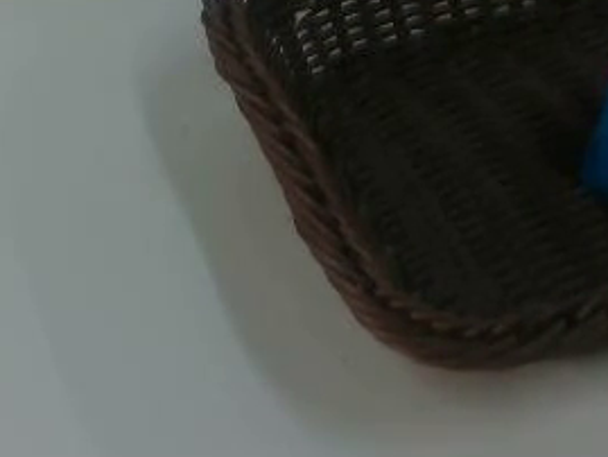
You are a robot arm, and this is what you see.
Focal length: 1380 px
distance from the surface at x=254, y=342 to the surface at x=62, y=134 is roughly 4.8 inches
The distance from the camera to the surface at x=285, y=62 is 20.5 inches.
The surface at x=254, y=342 sits 18.8 inches from the camera.
In this image, the depth of the surface at x=62, y=134 is roughly 21.1 inches.
Looking through the camera, the surface at x=505, y=254 is about 19.3 inches away.
The surface at x=310, y=1 sits 20.5 inches from the camera.
Measured from the camera, the surface at x=595, y=195 is 20.1 inches away.
